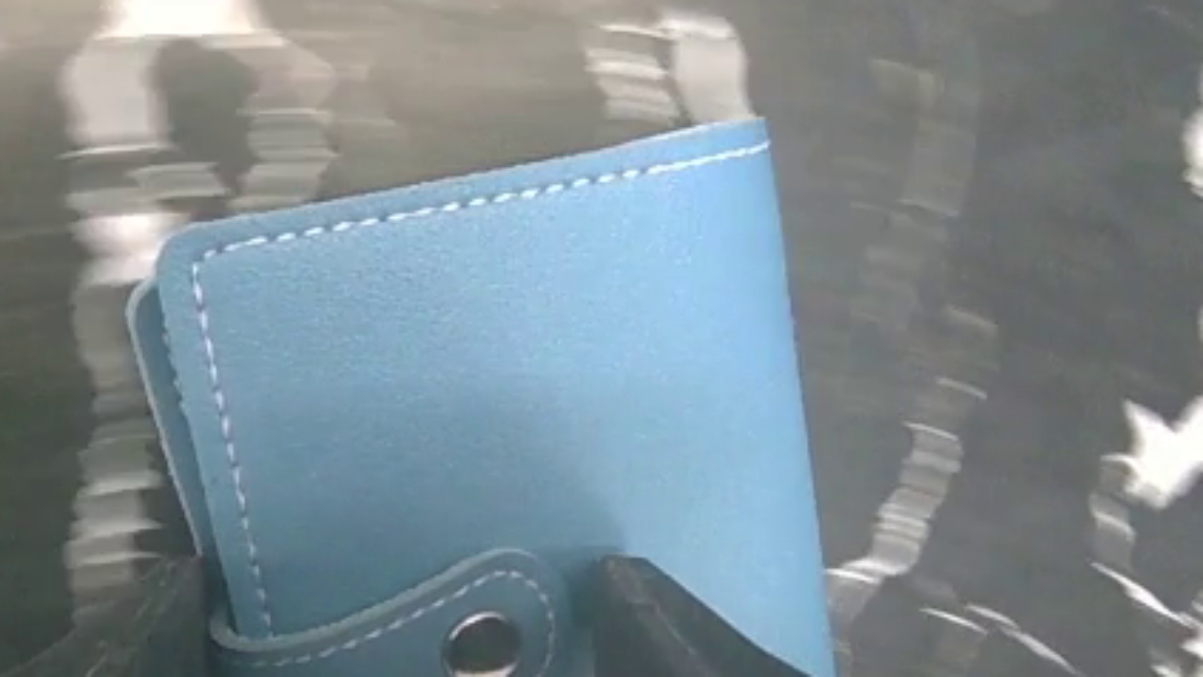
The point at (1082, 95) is 0.0 inches above the work surface.
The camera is 6.0 inches above the work surface.
